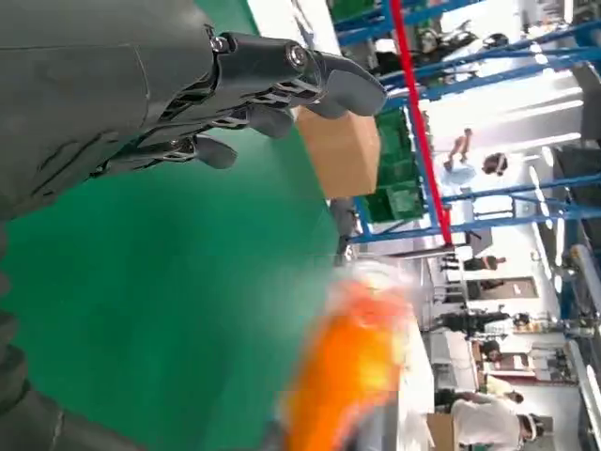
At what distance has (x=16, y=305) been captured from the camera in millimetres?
279

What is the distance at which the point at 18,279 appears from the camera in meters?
0.283

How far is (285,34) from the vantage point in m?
0.856

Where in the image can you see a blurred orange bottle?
(347, 366)

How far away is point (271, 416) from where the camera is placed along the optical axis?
575 mm
